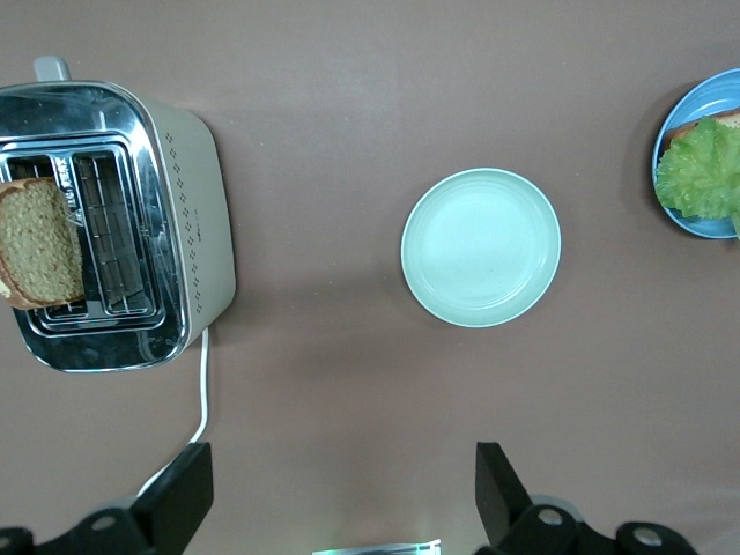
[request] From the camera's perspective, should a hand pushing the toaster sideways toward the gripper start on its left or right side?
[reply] left
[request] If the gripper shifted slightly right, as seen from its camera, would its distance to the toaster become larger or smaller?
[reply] larger
